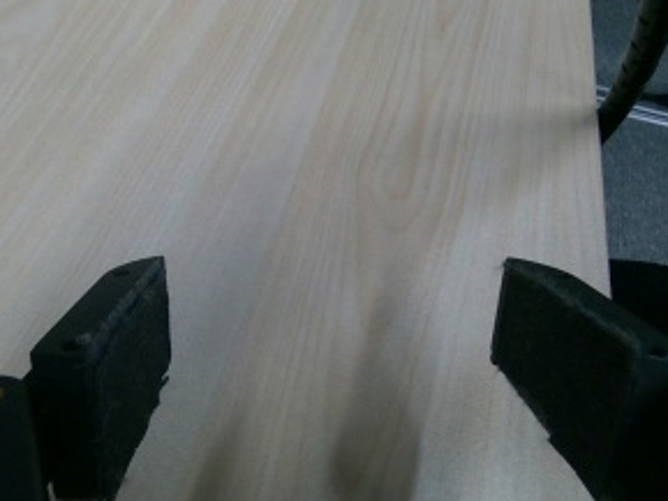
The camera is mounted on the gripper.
Is point column 646, row 227 in excess of 20 inches from the lens? Write 1 for yes and 0 for no. 1
Is point column 569, row 213 in excess of 3.5 inches from the lens? Write 1 for yes and 0 for no. 1
Is point column 500, row 111 in excess of 4 inches from the lens? Write 1 for yes and 0 for no. 1
Is point column 47, row 354 in excess of 5 inches from the lens? Write 1 for yes and 0 for no. 0
Is point column 650, row 146 in excess of 20 inches from the lens? Write 1 for yes and 0 for no. 1
